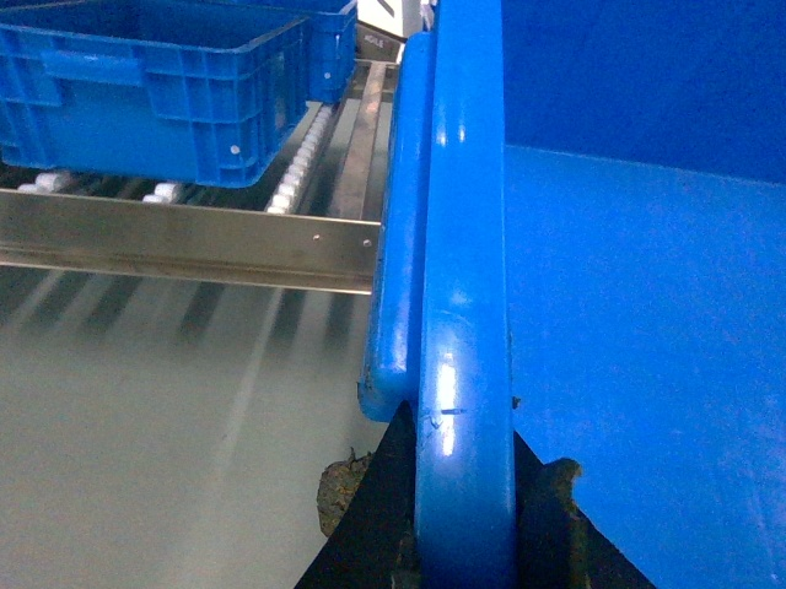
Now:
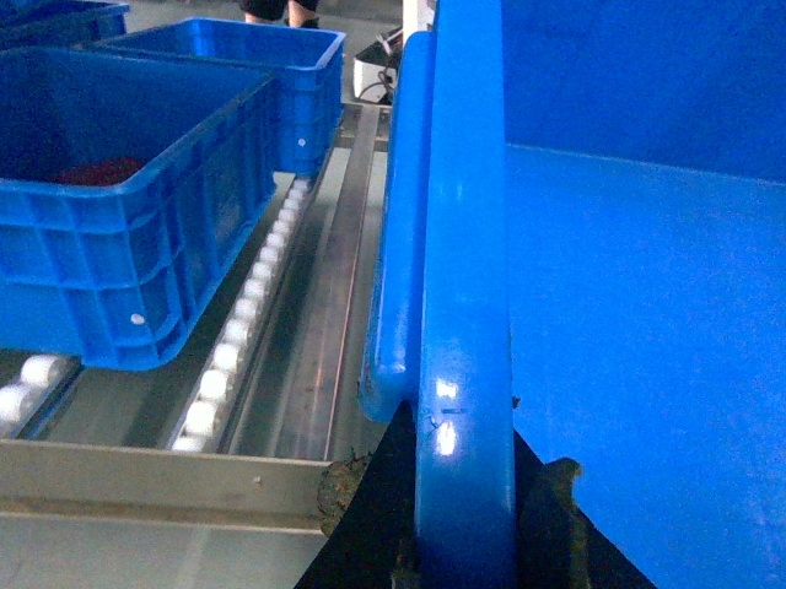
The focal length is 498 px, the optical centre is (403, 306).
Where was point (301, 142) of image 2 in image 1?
[327, 76]
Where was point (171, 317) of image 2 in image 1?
[252, 158]
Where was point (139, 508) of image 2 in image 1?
[236, 270]
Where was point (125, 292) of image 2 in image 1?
[230, 127]
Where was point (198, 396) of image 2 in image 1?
[271, 206]
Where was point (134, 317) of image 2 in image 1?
[233, 148]
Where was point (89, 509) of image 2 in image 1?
[204, 271]
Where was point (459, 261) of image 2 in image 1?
moved
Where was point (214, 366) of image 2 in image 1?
[279, 194]
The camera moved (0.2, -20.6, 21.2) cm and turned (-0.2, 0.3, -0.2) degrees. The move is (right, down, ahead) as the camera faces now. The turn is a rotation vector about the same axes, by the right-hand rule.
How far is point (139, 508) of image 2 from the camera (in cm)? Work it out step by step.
Match in image 1: (236, 270)
Lens distortion: small
Without the rotation = (236, 270) rotated by (0.2, -0.3, 0.2) degrees = (233, 268)
Shift in y = 268 - 508 = -240 px
Pixels from centre = 268 - 306 = -38 px
Depth = (focal length * move down - pixels from centre * move ahead) / shift = (498 * (-20.6) - (-38) * 21.2) / (-240) = (-10258.8 - (-805.6)) / (-240) = -9453.2 / (-240) = 39.4 cm
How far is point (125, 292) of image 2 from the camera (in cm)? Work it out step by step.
Match in image 1: (230, 127)
Lens distortion: small
Without the rotation = (230, 127) rotated by (0.2, -0.3, 0.2) degrees = (227, 124)
Shift in y = 124 - 292 = -168 px
Pixels from centre = 124 - 306 = -182 px
Depth = (focal length * move down - pixels from centre * move ahead) / shift = (498 * (-20.6) - (-182) * 21.2) / (-168) = (-10258.8 - (-3858.4)) / (-168) = -6400.4 / (-168) = 38.1 cm
